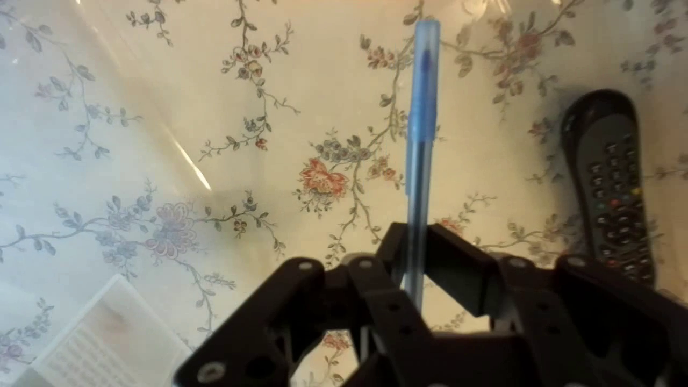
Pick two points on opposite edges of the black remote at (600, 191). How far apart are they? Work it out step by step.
Real size ≈ 4.7 cm
Edge pixels: (576, 194), (641, 187)
Size in the image = √((641 - 576)² + (194 - 187)²) = 65 px
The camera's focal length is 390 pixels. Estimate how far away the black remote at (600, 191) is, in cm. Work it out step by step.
Distance = focal length · real size / size in the image = 390 · 4.7 / 65 = 28.2 cm
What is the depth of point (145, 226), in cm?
28.5
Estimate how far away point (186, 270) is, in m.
0.30
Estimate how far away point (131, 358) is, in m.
0.18
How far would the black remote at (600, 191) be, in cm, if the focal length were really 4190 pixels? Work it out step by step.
Distance = focal length · real size / size in the image = 4190 · 4.7 / 65 = 303.0 cm
